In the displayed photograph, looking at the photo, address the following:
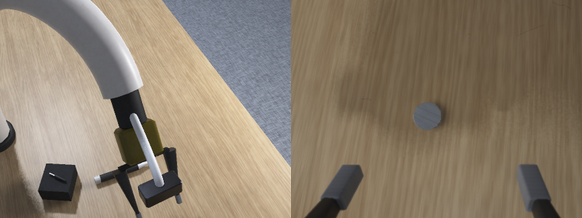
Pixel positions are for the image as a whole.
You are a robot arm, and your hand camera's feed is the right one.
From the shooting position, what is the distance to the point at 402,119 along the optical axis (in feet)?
0.47

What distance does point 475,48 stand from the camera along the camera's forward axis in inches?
5.64

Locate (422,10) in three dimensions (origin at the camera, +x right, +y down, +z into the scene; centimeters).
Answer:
(-0.9, -7.2, 15.0)

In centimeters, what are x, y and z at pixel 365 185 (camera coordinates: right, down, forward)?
(-4.4, 4.8, 13.9)

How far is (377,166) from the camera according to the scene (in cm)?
14.0

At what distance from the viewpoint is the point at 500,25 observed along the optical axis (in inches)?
5.66

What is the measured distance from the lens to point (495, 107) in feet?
0.45

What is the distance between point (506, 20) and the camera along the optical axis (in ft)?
0.47

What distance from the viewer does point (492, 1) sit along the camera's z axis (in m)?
0.15

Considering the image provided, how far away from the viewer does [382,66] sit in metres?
0.15
